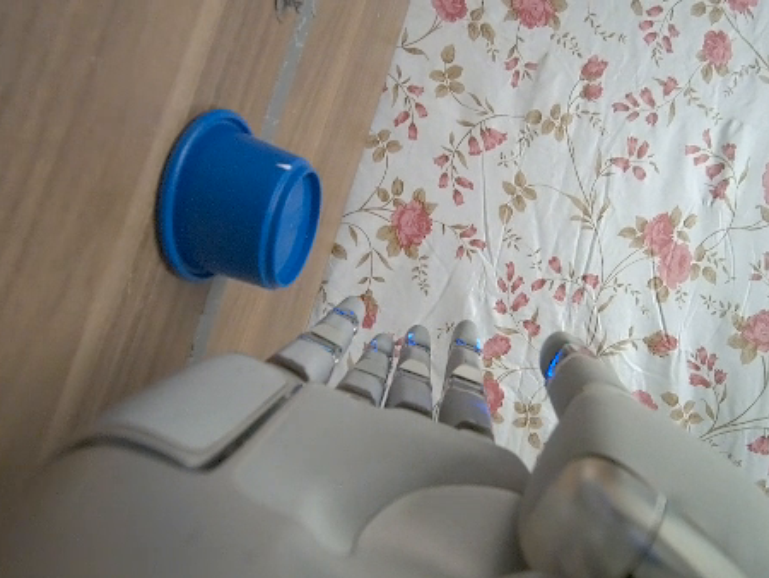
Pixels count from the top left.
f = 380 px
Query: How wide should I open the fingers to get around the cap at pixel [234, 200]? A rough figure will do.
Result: 8 centimeters
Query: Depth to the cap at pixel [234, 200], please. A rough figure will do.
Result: 17 centimeters
